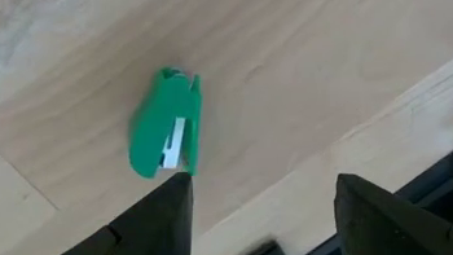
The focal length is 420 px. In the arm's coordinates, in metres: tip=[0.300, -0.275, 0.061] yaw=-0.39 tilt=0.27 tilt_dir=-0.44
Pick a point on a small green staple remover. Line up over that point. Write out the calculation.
Small green staple remover: at (165, 122)
Spot straight below the gripper: (203, 104)
Error right in the picture: about -0.017 m
Error up in the picture: about -0.001 m
Picture right, in the arm's axes = (cos(yaw), sin(yaw)) = (cos(-0.39), sin(-0.39)) = (0.925, -0.380)
Picture up, in the arm's axes = (-sin(yaw), cos(yaw)) = (0.380, 0.925)
Move = error right * picture right + error up * picture up = -0.017 * (0.925, -0.380) + (-0.001) * (0.380, 0.925) = (-0.016, 0.006) m
Target = tip + move = (0.300, -0.275) + (-0.016, 0.006) = (0.284, -0.269) m
Length of the move = sqrt((-0.016)^2 + 0.006^2) = 0.017 m
Lined up already (within 0.02 m)? 0.017 < 0.02, so yes
